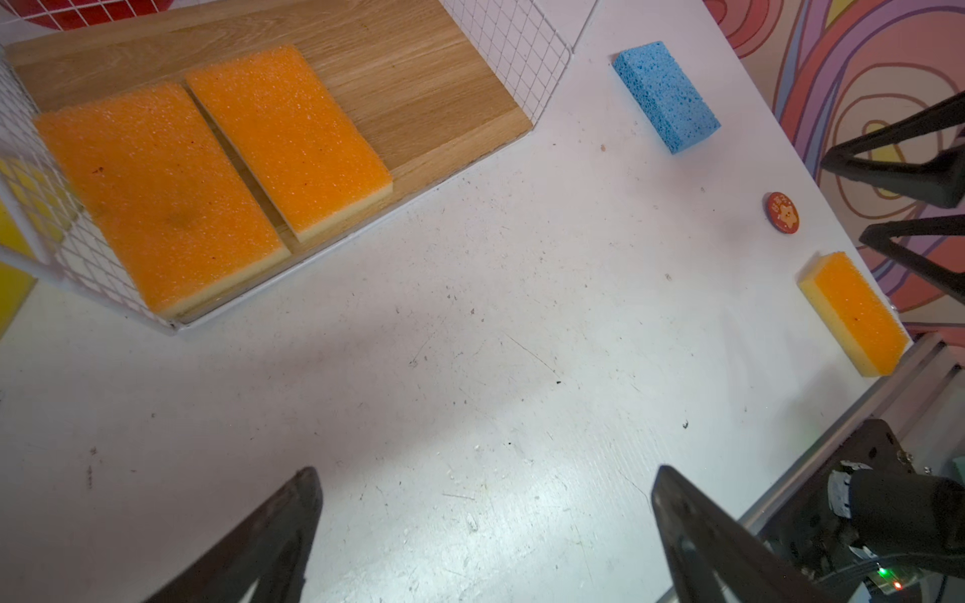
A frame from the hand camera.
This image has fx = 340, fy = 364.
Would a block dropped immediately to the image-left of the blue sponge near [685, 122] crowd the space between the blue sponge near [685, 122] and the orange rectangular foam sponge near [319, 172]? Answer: Yes
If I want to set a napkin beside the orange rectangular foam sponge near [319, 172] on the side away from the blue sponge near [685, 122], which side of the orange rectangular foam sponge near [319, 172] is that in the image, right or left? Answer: Left
